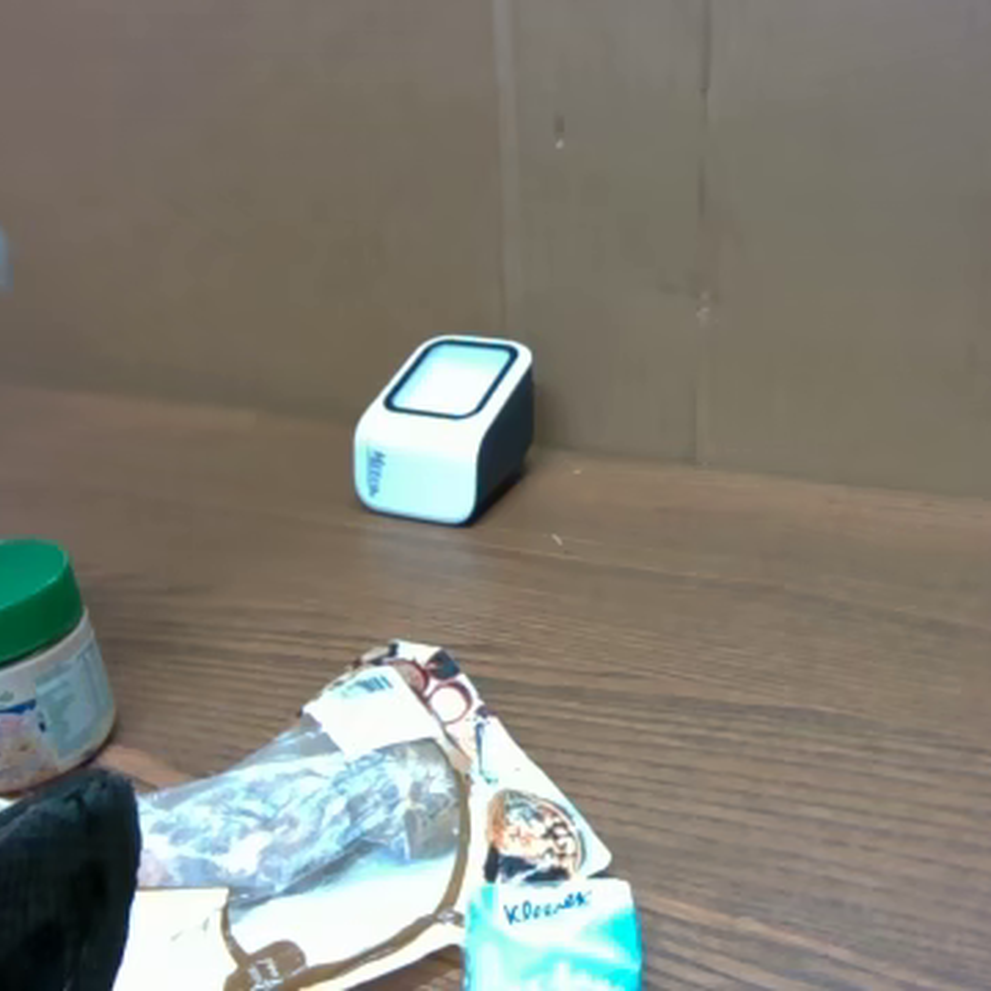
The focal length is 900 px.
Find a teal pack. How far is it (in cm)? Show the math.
Position in the image: (549, 931)
Edges: (466, 934), (637, 934)
Size in pixels = 637 - 466 = 171 px
True size ~ 5.1 cm
Depth = focal length * true size / size in pixels = 900 * 5.1 / 171 = 26.8 cm
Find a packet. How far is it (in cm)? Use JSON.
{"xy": [323, 854], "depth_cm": 30.4}
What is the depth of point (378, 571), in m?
0.522
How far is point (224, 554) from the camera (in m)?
0.542
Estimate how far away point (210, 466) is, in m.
0.664
